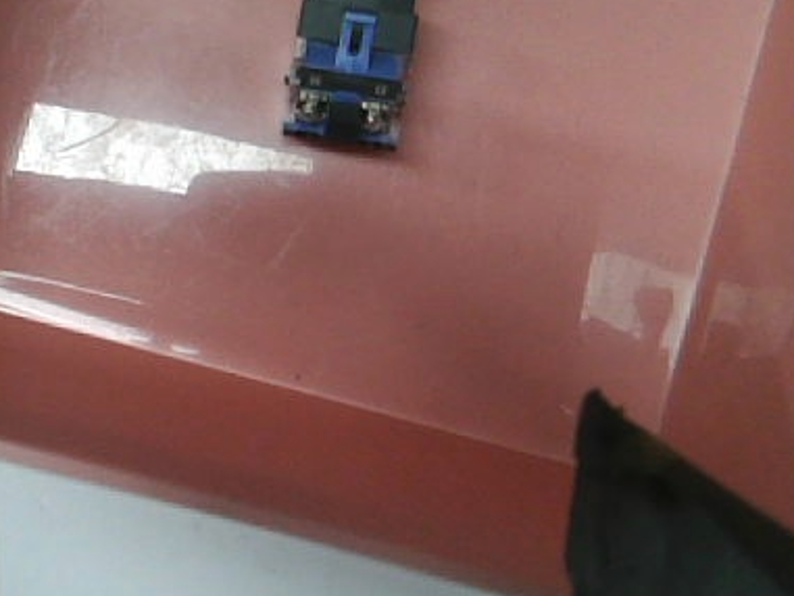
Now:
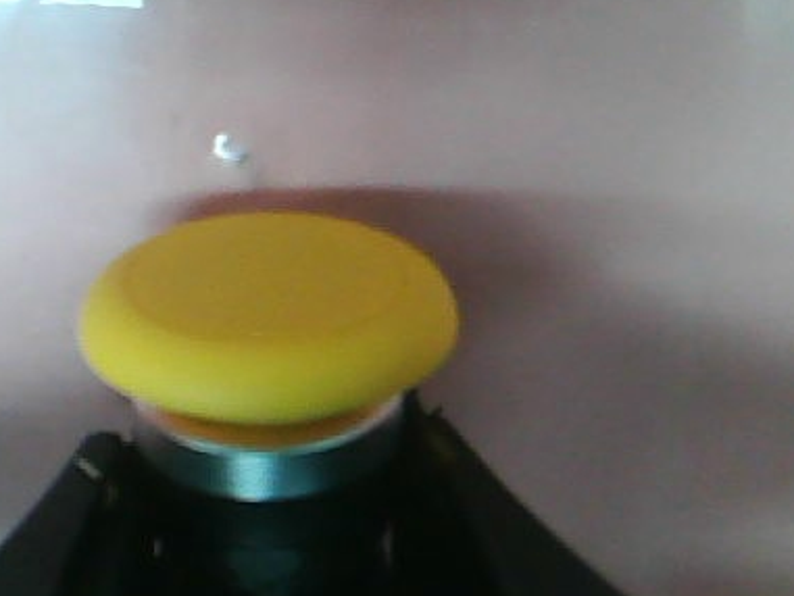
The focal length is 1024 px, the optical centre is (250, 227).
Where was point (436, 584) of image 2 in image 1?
on the gripper
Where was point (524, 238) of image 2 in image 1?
out of view
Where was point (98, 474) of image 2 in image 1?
on the gripper
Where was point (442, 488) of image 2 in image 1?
on the gripper
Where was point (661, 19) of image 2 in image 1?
out of view
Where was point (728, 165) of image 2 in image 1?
out of view
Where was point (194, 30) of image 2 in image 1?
out of view
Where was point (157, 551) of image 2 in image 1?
on the gripper
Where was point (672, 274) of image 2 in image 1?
out of view
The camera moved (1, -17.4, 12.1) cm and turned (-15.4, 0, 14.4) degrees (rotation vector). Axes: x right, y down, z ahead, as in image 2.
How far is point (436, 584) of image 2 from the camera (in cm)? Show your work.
Same point in image 1: it moves with the camera, so can't triangulate
Depth: about 8.5 cm
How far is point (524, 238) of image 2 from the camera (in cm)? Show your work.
Same point in image 1: out of view, so can't triangulate
Depth: about 13.5 cm
